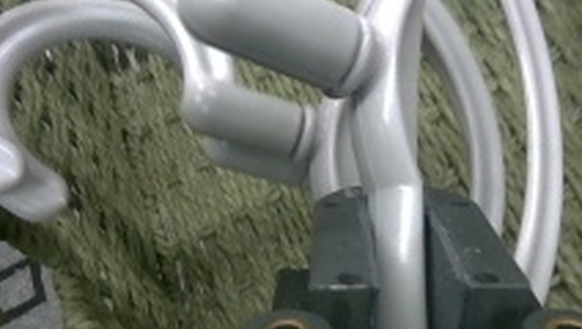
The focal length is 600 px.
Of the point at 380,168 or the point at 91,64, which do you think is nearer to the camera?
the point at 380,168

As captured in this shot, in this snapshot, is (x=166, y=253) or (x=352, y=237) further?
(x=166, y=253)

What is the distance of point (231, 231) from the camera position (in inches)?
8.55

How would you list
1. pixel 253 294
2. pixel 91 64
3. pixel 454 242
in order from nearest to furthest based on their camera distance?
pixel 454 242, pixel 253 294, pixel 91 64

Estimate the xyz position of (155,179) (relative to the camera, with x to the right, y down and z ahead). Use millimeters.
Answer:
(-52, 6, 237)

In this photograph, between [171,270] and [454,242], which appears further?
[171,270]

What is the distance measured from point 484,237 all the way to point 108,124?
6.99 inches

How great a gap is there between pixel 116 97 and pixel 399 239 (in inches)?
7.71

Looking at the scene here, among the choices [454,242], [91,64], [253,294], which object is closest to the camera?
[454,242]

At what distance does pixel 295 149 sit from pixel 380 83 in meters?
0.039

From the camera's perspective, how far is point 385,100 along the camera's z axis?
0.320ft

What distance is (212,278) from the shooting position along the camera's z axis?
0.692ft

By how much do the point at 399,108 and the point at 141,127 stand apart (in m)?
0.171

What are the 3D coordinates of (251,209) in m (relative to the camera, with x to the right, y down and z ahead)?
(-0.014, 0.017, 0.219)

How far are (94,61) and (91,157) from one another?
0.220 feet

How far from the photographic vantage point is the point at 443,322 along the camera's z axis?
0.082 metres

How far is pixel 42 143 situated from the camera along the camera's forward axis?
6.60 inches

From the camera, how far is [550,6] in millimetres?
219

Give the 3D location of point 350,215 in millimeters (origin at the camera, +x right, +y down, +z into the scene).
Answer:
(10, 9, 99)

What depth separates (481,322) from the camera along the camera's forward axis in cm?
7.6

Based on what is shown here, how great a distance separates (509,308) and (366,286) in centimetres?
1.9

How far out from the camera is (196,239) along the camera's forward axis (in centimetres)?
22.0

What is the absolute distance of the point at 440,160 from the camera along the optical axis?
0.224 metres
